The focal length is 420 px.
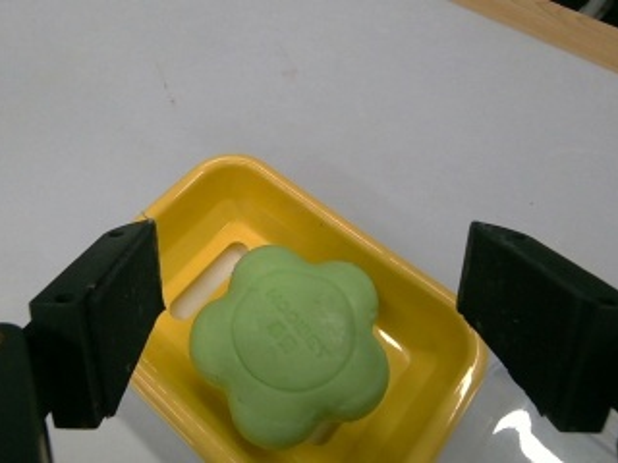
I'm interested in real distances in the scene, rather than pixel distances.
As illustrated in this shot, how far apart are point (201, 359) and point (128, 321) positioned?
0.172ft

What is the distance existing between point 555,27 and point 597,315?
1.022 ft

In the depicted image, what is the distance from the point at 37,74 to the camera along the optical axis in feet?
0.781

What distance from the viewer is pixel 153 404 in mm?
130

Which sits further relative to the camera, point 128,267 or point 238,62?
point 238,62

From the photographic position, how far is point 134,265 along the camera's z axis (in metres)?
0.085

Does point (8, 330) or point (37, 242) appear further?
point (37, 242)

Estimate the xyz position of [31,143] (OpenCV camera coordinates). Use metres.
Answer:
(-0.149, -0.047, 0.213)

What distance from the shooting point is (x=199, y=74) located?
24.5cm

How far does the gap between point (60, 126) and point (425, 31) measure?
229mm

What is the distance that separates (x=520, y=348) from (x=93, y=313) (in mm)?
77

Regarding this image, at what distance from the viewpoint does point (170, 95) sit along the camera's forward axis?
0.236 m

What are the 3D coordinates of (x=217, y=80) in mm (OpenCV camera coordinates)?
(-54, -90, 244)

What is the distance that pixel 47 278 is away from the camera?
17.8 centimetres

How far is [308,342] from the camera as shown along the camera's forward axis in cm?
12.8

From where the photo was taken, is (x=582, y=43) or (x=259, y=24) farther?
(x=582, y=43)

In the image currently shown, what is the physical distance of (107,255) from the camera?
0.081 metres

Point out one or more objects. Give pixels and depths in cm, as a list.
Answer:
- green flower-shaped soap [290, 344]: 12.8 cm
- yellow soap dish [425, 319]: 15.6 cm
